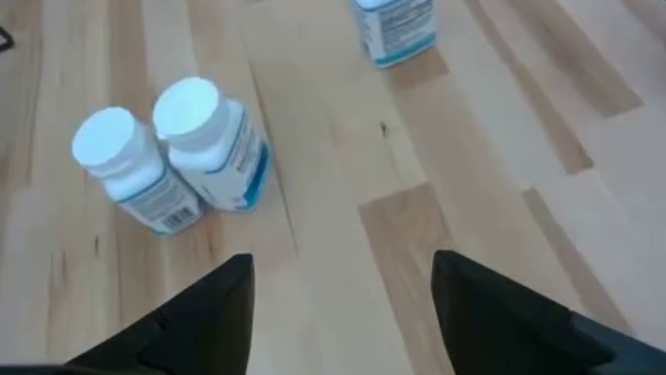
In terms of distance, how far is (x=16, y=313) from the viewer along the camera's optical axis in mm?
307

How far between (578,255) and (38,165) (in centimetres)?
39.0

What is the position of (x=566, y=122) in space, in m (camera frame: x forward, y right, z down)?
(0.293, 0.138, -0.038)

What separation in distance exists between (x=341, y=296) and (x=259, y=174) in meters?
0.09

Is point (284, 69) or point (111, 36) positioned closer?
point (284, 69)

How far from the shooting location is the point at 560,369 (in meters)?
0.06

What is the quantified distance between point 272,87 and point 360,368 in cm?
21.1

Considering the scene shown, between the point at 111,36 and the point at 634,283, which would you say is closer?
the point at 634,283

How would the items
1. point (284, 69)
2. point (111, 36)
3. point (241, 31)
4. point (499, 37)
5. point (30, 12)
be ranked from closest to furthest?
point (499, 37) < point (284, 69) < point (241, 31) < point (111, 36) < point (30, 12)

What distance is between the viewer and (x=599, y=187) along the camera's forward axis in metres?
0.27

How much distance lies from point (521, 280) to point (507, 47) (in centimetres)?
16.2

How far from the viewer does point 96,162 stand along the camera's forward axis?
0.810 ft

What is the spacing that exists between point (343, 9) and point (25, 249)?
0.30 metres

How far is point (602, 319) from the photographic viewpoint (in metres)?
0.24

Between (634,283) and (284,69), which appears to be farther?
(284,69)

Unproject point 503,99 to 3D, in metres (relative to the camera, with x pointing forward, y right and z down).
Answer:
(0.310, 0.107, -0.056)

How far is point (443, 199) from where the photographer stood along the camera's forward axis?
0.935 ft

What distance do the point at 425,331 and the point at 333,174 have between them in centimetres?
11.3

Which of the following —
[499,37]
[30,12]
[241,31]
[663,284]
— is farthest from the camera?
[30,12]

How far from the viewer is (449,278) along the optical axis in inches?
3.77

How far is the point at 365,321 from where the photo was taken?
25.9 cm

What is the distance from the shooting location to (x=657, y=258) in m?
0.25

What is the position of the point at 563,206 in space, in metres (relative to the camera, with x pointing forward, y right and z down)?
(0.268, 0.125, 0.011)
